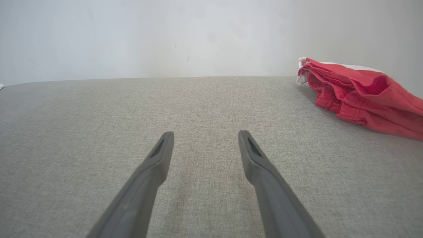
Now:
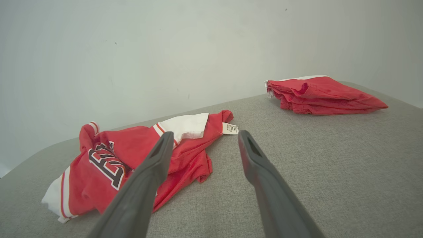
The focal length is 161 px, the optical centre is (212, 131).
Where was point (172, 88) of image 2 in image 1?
[168, 42]
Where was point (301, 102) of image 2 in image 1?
[359, 105]
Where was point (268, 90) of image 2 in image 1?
[301, 72]
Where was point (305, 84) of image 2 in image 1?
[381, 78]
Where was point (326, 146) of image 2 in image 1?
[391, 194]
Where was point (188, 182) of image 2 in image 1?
hidden
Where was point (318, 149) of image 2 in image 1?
[379, 196]
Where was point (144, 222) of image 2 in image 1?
on the gripper
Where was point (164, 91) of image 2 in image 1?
[157, 43]
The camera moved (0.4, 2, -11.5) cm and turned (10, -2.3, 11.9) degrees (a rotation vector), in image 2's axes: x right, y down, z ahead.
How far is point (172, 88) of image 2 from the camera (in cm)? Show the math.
In image 1: (168, 42)
Lens distortion: small
Corrected for the turn = (168, 42) rotated by (-10, 2.3, -11.9) degrees = (164, 85)
Shift in x = 164 - 172 = -8 px, too small to triangulate
Depth by eye ≈ 61.9 cm
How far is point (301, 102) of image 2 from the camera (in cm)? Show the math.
In image 1: (359, 105)
Lens distortion: too large to triangulate
Depth by eye ≈ 28.9 cm
